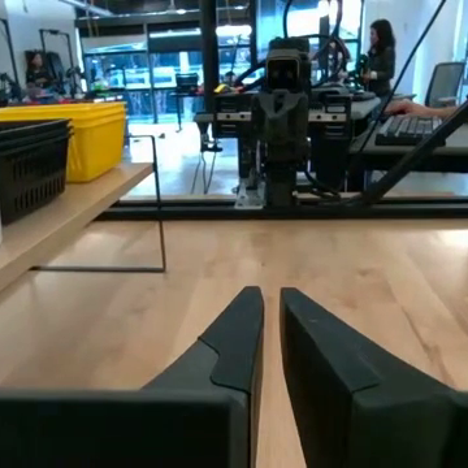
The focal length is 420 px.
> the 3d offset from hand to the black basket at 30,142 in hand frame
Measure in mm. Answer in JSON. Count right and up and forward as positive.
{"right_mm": -158, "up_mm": 16, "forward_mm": 221}
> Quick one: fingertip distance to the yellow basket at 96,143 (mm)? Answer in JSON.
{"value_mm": 374}
